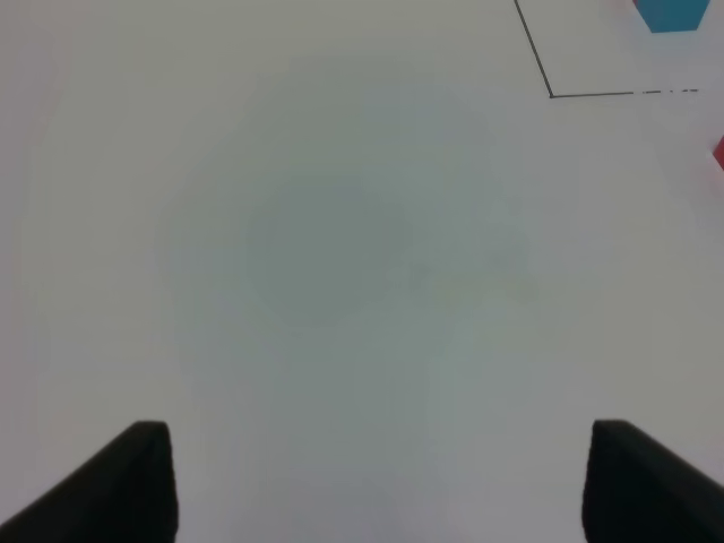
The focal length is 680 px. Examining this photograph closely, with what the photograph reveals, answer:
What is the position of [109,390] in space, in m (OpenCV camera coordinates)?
(-0.138, 0.061, 0.368)

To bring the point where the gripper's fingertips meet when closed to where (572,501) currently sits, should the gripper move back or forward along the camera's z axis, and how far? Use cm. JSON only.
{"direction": "back", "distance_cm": 2.6}

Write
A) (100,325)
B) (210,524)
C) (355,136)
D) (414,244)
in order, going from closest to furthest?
1. (210,524)
2. (100,325)
3. (414,244)
4. (355,136)

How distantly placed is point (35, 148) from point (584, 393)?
1.266ft

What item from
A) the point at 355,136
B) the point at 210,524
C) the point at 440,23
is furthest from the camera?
the point at 440,23

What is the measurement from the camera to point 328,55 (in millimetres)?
542

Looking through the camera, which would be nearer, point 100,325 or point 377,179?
point 100,325

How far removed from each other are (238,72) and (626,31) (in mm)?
323

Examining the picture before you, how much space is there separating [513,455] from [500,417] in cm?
2.1

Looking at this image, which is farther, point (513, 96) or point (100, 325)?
point (513, 96)

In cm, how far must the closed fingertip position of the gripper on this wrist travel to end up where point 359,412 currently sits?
25.0

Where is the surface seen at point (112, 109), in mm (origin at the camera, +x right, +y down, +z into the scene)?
(-183, -119, 495)

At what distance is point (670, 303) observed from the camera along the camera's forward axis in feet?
1.383

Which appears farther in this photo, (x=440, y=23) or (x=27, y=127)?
(x=440, y=23)

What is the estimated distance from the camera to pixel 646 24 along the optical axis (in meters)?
0.585

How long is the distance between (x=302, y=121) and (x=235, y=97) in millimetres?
55

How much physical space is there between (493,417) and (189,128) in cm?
29.0

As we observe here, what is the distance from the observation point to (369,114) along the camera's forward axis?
50.6cm

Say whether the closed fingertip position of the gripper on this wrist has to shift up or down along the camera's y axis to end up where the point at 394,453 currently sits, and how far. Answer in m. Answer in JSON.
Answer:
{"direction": "down", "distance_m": 0.062}

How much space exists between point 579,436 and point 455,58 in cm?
31.8

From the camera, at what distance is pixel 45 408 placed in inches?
14.18

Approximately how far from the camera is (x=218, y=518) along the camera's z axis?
11.2 centimetres

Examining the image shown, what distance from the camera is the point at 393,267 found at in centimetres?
42.7

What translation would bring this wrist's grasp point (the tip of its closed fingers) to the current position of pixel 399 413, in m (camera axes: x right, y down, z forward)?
(0.014, 0.044, 0.247)

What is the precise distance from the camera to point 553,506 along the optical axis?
97 mm

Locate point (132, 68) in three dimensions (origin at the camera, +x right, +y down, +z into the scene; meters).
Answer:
(-0.177, -0.156, 0.520)

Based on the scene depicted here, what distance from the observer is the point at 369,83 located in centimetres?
52.6
